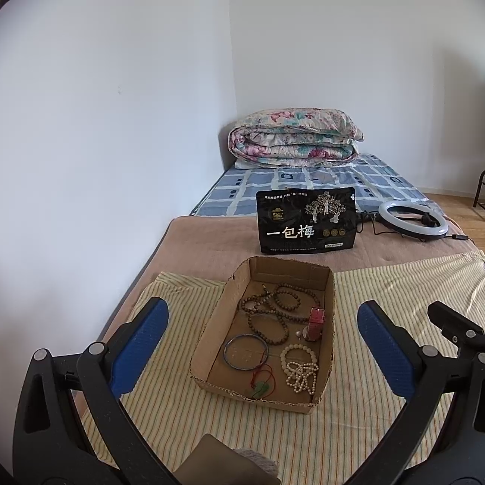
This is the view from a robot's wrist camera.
> The striped cloth at x=159, y=416 would linger in the frame longest under a pan in which direction, right or left?
[A] right
[B] left
[B] left
> As a diptych made by cutting this image in two, which panel omits the part of the striped cloth at x=159, y=416, left or right?
[A] right
[B] left
[A] right
